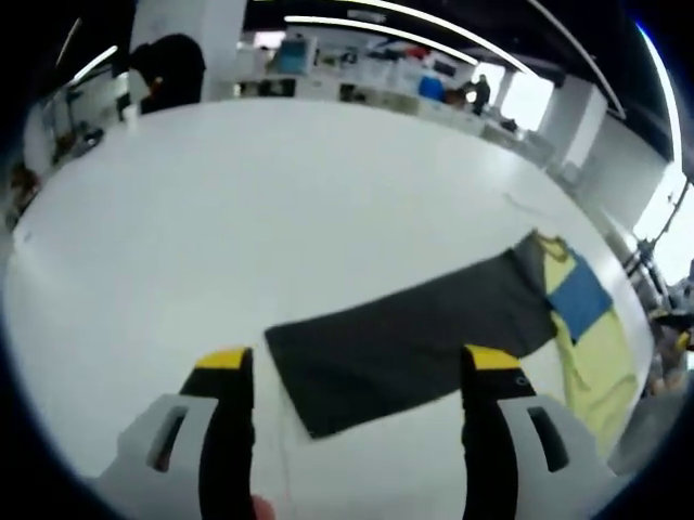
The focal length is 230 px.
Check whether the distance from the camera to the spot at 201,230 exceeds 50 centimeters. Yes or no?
no
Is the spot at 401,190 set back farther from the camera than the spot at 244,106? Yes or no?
no
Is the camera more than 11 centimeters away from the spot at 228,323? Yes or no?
yes
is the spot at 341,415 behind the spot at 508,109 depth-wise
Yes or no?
no
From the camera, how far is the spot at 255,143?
37.8 centimeters
